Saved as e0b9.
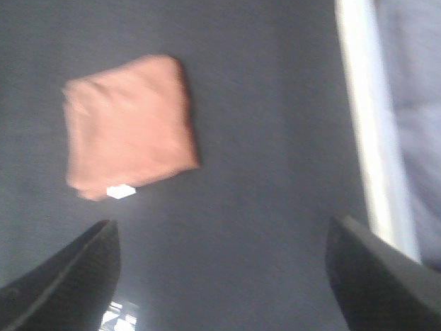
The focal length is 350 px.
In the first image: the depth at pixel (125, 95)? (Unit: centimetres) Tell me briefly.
Along the camera's viewing axis, pixel (125, 95) is 47.2 cm out.
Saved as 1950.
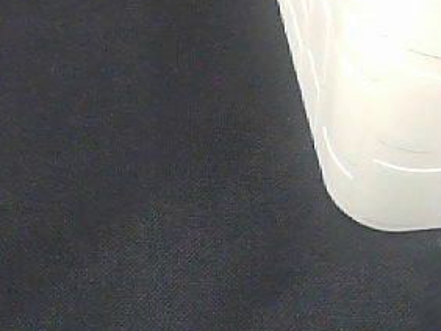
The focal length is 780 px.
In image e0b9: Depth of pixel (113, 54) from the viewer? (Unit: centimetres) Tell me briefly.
Pixel (113, 54) is at a depth of 50.3 cm.
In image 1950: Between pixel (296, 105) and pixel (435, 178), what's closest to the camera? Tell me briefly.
Of the two, pixel (296, 105) and pixel (435, 178), the one nearest the camera is pixel (435, 178).
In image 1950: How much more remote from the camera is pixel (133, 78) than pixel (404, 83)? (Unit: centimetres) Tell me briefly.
Relative to the camera, pixel (133, 78) is deeper than pixel (404, 83) by 16.0 cm.
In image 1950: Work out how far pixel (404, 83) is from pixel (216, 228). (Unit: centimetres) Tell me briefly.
The segment joining pixel (404, 83) and pixel (216, 228) has a length of 14.3 cm.
